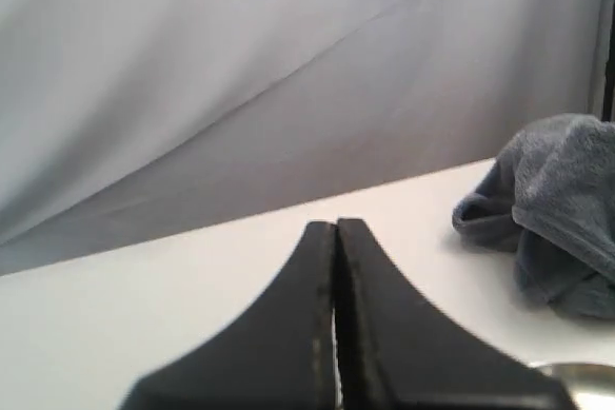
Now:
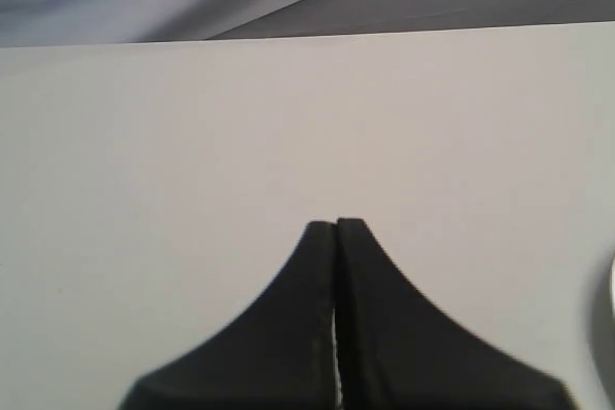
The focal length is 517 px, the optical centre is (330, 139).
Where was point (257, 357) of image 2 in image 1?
on the gripper
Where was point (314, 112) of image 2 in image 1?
[149, 344]
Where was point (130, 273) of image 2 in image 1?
out of view
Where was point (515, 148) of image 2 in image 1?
hidden
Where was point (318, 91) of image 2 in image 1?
[152, 314]
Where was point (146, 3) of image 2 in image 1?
out of view
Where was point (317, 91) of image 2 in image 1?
[151, 314]
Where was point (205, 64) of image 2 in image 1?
[23, 302]
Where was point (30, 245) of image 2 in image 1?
out of view
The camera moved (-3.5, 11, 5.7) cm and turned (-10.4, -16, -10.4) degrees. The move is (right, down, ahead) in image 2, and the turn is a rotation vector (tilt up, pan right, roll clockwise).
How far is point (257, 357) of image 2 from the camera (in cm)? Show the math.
In image 1: it moves with the camera, so can't triangulate
Depth ≈ 6.2 cm
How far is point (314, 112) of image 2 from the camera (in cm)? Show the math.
In image 1: (149, 344)
Lens distortion: small
Without the rotation = (149, 344) rotated by (10.4, 16, 10.4) degrees = (283, 213)
Shift in y = 213 − 112 = 101 px
Pixels from centre = 213 − 139 = 74 px
Depth = (focal length × move down − pixels from centre × move ahead) / shift = (517 × 11 − 74 × 5.7) / 101 = (5687 − 421.8) / 101 = 5265.2 / 101 = 52.1 cm
